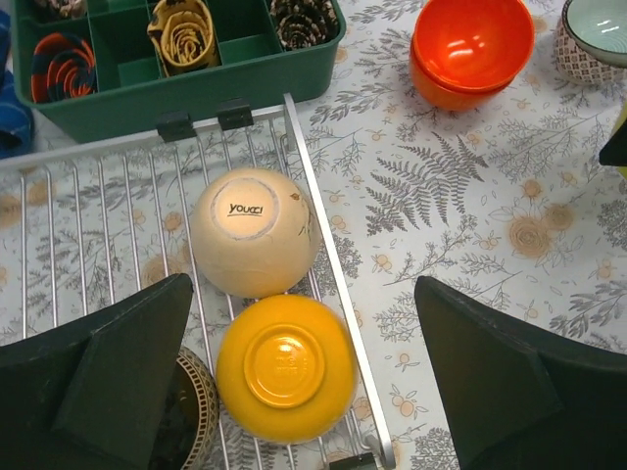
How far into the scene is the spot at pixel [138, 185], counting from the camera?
39.6 centimeters
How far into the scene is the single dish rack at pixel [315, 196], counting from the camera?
29.1 centimeters
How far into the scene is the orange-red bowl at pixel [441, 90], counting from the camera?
37.5 centimeters
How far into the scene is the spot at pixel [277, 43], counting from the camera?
37.7 centimeters
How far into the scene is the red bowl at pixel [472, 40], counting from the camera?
39.4 centimeters
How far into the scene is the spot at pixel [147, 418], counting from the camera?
11.2 centimeters
